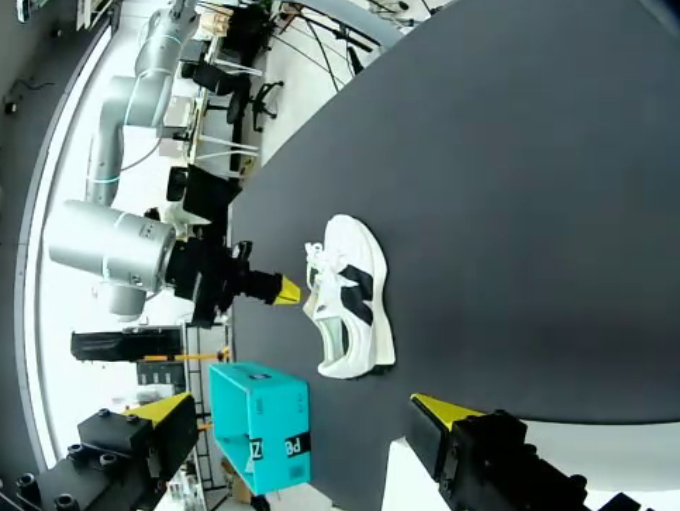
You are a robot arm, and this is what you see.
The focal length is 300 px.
Prompt: Pixel (378, 238) and pixel (58, 368): distance?
a. 2.56 m
b. 3.67 m
c. 5.25 m
Response: b

Prompt: please estimate depth for pixel (58, 368)
a. 1.98 m
b. 0.94 m
Response: a

Prompt: Quick one: depth of pixel (182, 68)?
a. 3.66 m
b. 1.79 m
c. 1.25 m
d. 2.56 m
Response: d

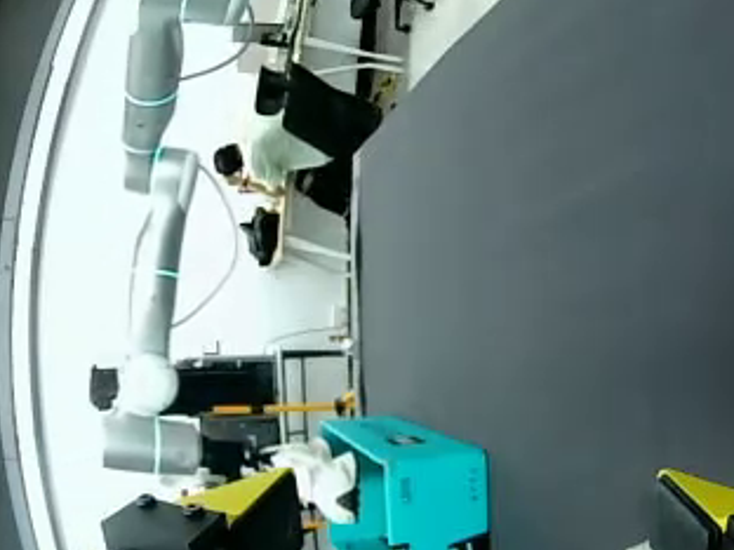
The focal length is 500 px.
Prompt: Pixel (165, 459) and pixel (278, 388): distance?
a. 6.19 m
b. 2.23 m
c. 3.72 m
d. 10.32 m
Response: b

Prompt: please estimate depth for pixel (278, 388)
a. 2.95 m
b. 1.88 m
Response: a

Prompt: Quick one: depth of pixel (389, 8)?
a. 3.57 m
b. 1.29 m
c. 2.15 m
d. 5.94 m
Response: a

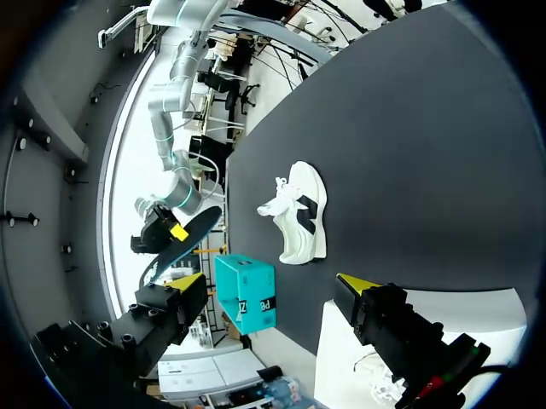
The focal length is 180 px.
Prompt: Pixel (270, 61) and pixel (331, 85): distance?
a. 6.21 m
b. 12.98 m
c. 2.97 m
d. 27.12 m
Response: c

Prompt: please estimate depth for pixel (305, 331)
a. 0.51 m
b. 1.01 m
Response: a

Prompt: Quick one: depth of pixel (270, 61)?
a. 10.36 m
b. 4.98 m
c. 2.40 m
Response: c

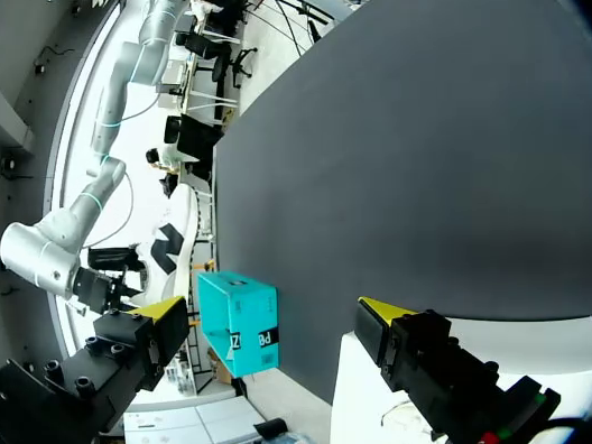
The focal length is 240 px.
Prompt: Pixel (125, 287) and pixel (298, 286): distance?
a. 0.79 m
b. 0.42 m
Response: b

Prompt: please estimate depth for pixel (125, 287)
a. 0.19 m
b. 0.36 m
Response: b

Prompt: Quick one: depth of pixel (128, 207)?
a. 4.97 m
b. 2.72 m
c. 1.49 m
d. 9.06 m
Response: b

